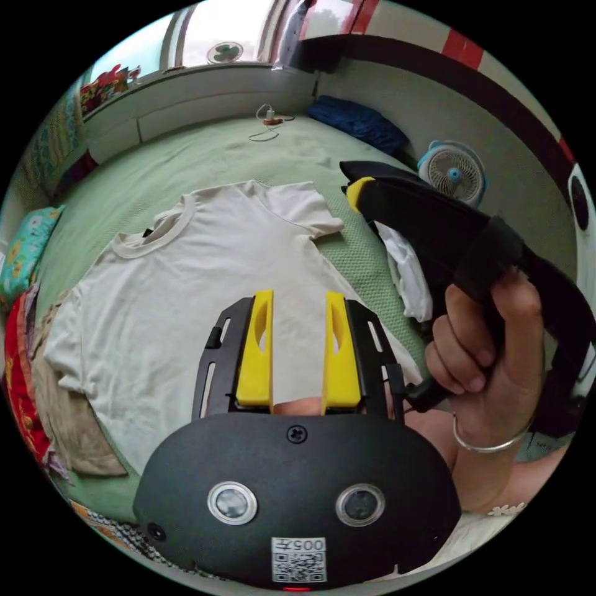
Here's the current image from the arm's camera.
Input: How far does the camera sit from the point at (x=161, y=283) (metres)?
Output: 0.244 metres
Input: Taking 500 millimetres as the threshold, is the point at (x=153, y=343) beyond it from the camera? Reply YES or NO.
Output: NO
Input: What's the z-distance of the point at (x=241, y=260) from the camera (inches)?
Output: 11.3 inches
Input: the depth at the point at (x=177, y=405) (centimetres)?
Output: 18.8 centimetres
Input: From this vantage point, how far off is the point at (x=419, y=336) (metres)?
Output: 0.286 metres
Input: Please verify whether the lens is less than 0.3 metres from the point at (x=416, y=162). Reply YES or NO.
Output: NO
